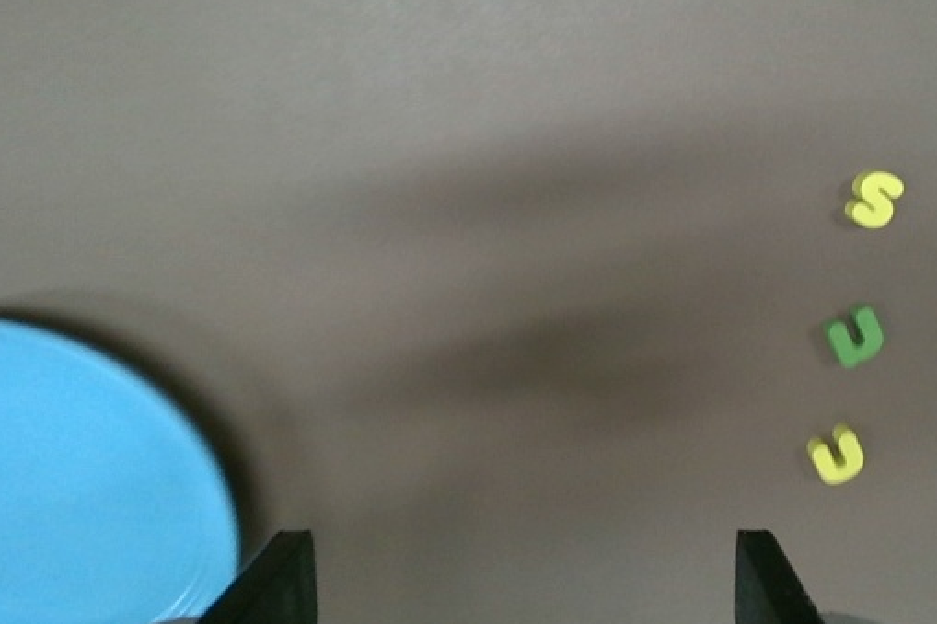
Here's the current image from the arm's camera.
To grasp the blue plate located at 107,525, the jaws have to slide left.
Looking down the gripper's axis, the fingertips are behind the blue plate located at 107,525 by 0.147 m.
